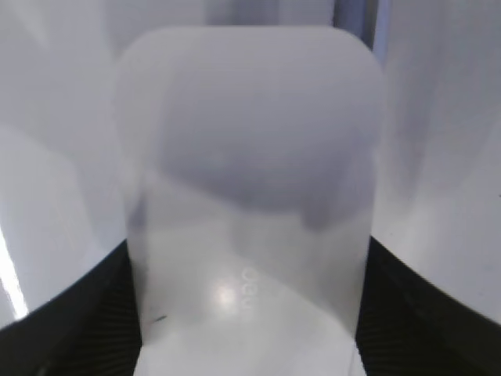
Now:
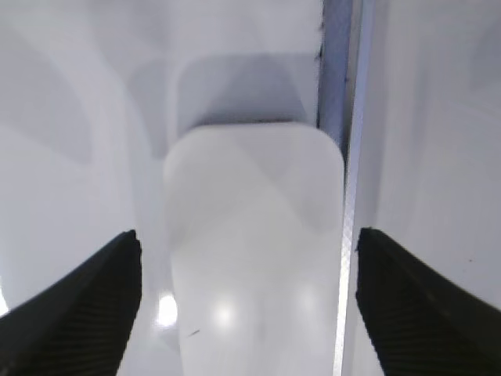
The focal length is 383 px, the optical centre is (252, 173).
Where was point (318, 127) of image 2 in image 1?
[335, 25]
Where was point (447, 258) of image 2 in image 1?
[475, 198]
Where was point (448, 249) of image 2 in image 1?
[478, 187]
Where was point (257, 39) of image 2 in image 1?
out of view
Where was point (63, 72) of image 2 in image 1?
out of view
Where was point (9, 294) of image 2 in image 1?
out of view
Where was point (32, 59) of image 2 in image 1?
out of view
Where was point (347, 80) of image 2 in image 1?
out of view
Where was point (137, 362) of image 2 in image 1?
hidden
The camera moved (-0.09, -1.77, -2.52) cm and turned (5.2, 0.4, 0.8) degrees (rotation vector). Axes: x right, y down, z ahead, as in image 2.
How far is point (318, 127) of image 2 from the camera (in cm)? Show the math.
Match in image 1: (335, 25)
Lens distortion: small
Without the rotation = (335, 25) rotated by (-5.2, -0.4, -0.8) degrees = (328, 63)
Disparity in y = 63 - 127 = -64 px
Pixels from centre = 63 - 173 = -110 px
Depth = (focal length * move down - pixels from centre * move ahead) / disparity = (383 * (-1.77) - (-110) * (-2.52)) / (-64) = (-677.91 - 277.2) / (-64) = -955.11 / (-64) = 14.9 cm
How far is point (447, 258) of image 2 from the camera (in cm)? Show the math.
Match in image 1: (475, 198)
Lens distortion: small
Without the rotation = (475, 198) rotated by (-5.2, -0.4, -0.8) degrees = (474, 230)
Disparity in y = 230 - 258 = -28 px
Pixels from centre = 230 - 173 = 57 px
Depth = (focal length * move down - pixels from centre * move ahead) / disparity = (383 * (-1.77) - 57 * (-2.52)) / (-28) = (-677.91 - (-143.64)) / (-28) = -534.27 / (-28) = 19.1 cm
